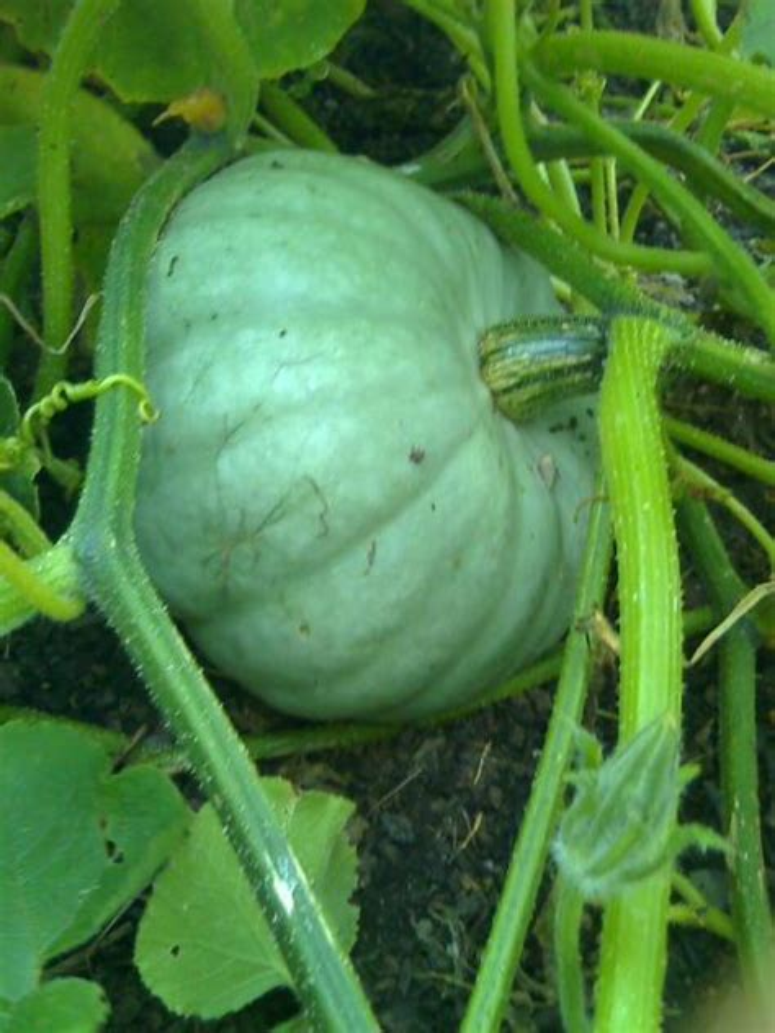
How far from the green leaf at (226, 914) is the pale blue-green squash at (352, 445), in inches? 8 inches.
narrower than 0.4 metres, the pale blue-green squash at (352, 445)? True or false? True.
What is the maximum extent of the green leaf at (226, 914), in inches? 4 inches.
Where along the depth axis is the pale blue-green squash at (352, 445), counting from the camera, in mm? 1151 millimetres.
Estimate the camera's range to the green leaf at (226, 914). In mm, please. 1116 millimetres.
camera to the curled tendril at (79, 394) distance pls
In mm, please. 1095 millimetres.
